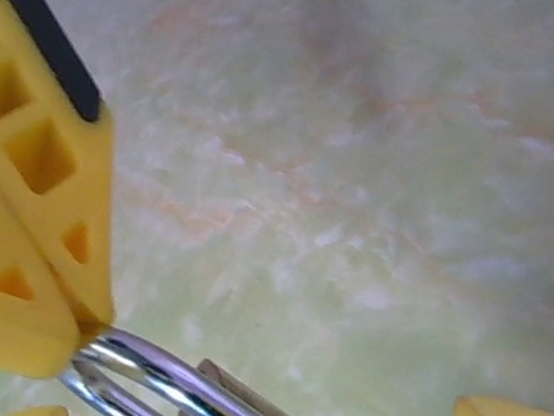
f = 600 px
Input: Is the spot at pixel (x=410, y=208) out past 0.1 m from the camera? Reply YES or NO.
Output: YES.
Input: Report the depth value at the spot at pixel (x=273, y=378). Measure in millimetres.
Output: 249
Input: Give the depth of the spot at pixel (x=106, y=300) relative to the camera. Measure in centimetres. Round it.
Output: 10
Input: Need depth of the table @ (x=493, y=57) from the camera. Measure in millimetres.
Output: 273
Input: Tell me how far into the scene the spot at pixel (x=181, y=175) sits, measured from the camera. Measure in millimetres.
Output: 341
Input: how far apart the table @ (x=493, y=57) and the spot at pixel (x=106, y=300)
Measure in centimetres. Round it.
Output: 23
